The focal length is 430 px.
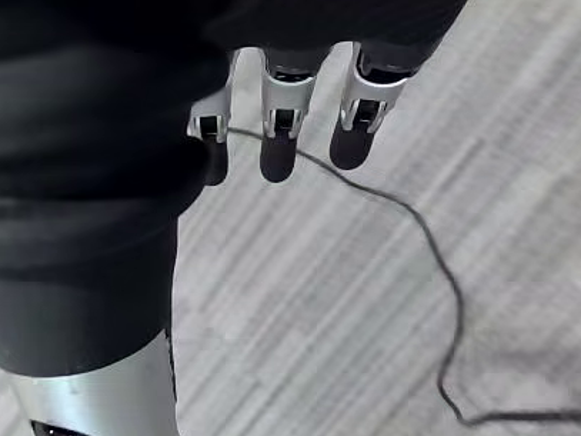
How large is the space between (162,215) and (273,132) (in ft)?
0.405

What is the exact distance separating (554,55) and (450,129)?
173mm

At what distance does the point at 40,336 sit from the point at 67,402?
16 mm

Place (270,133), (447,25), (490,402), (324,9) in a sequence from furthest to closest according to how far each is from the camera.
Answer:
(490,402), (270,133), (447,25), (324,9)

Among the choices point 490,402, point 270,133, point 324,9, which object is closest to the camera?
point 324,9

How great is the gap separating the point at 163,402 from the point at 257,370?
2.222 feet

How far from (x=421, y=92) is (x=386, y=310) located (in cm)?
38.6

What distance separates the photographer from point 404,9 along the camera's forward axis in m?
0.068

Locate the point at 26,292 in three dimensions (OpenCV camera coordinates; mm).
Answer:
(-39, 11, 57)

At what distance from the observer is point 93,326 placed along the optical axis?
0.064 m

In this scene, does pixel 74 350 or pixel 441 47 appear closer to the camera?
pixel 74 350

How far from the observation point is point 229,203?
2.942 feet

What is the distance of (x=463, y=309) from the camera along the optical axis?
655mm

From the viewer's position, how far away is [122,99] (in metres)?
0.048

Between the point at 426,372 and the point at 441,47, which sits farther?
the point at 441,47

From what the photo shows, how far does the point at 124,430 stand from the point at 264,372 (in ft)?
2.228

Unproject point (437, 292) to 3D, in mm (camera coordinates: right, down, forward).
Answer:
(214, 112, 676)

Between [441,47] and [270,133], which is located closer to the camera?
[270,133]

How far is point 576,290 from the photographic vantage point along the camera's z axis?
0.621 m

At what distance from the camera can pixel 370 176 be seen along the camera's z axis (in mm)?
793

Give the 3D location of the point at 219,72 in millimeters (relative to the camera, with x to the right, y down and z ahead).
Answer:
(-10, -20, 63)

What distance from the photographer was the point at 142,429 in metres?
0.079

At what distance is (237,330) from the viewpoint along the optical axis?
0.768 meters
